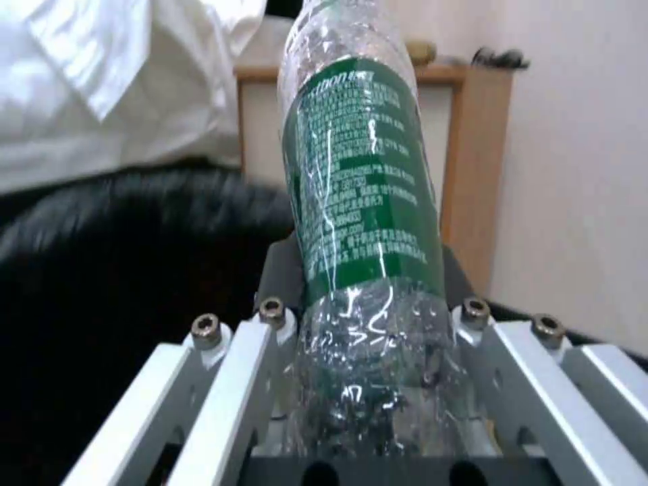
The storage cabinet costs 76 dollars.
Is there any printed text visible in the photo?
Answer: Yes, there is white printed text visible.
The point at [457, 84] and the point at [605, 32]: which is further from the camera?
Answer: The point at [605, 32]
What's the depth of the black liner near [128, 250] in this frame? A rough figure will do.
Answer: About 0.20 metres
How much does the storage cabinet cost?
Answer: The storage cabinet costs 76 dollars.
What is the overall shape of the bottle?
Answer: Roughly cylindrical
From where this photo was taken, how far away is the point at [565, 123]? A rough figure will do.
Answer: About 0.63 metres
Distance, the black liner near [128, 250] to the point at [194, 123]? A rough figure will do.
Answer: About 0.35 metres
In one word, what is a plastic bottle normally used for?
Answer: Drinking
